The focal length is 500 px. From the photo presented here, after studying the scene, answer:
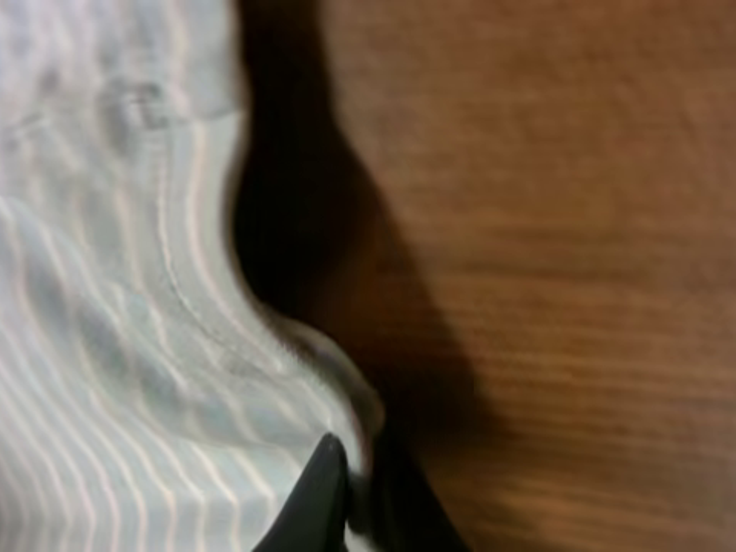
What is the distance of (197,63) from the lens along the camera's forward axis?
0.093m

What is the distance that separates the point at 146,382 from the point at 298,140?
0.067 m

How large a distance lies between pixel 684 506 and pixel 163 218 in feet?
0.362

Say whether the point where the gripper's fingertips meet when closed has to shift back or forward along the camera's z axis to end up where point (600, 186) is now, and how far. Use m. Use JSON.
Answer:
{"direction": "back", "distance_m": 0.019}

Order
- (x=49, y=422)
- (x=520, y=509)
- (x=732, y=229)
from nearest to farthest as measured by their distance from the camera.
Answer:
(x=732, y=229)
(x=520, y=509)
(x=49, y=422)

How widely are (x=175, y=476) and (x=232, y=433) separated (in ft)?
0.086

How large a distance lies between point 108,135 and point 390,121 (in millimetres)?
61

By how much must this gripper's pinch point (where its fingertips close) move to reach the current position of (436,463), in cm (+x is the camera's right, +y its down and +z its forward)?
(1.3, 0.2, 0.3)

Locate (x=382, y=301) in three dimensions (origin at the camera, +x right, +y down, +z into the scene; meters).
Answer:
(0.003, 0.005, 0.094)

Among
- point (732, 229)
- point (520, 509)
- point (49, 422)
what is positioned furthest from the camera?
point (49, 422)

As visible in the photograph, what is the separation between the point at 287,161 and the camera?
0.094 meters

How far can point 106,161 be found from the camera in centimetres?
10.6

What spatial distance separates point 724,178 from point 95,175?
11.7cm

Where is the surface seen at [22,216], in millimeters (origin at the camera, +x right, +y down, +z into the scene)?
(-83, -14, 119)

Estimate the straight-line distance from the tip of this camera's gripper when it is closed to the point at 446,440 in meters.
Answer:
0.015

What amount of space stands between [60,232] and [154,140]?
3.6 cm

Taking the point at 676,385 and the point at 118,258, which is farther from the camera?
the point at 118,258

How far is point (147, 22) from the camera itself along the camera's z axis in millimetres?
95

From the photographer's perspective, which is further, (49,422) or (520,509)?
(49,422)

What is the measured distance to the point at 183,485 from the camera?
0.124 meters

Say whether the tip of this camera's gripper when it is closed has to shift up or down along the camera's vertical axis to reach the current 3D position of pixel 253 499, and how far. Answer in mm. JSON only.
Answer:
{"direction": "down", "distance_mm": 18}

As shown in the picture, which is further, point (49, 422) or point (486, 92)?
point (49, 422)

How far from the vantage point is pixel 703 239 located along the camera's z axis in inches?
2.86

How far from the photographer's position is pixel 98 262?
0.113 metres

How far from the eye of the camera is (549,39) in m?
0.074

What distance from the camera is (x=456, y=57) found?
79mm

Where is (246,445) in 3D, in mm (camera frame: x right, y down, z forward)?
(-27, 38, 111)
